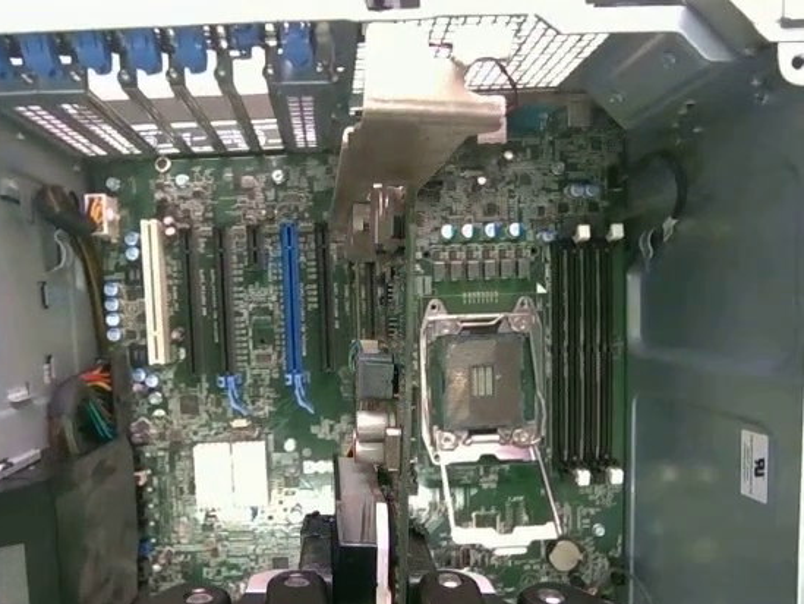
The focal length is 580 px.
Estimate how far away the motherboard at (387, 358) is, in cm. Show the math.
Physical size: about 30.4 cm
Endpoints: (133, 372), (622, 347)
Size in the image = sqrt((622 - 133)^2 + (372 - 347)^2) = 490 px
Depth = focal length * physical size / size in the image = 580 * 30.4 / 490 = 36.0 cm
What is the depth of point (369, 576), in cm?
11.8
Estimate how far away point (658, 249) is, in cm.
32.5
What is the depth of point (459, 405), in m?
0.359
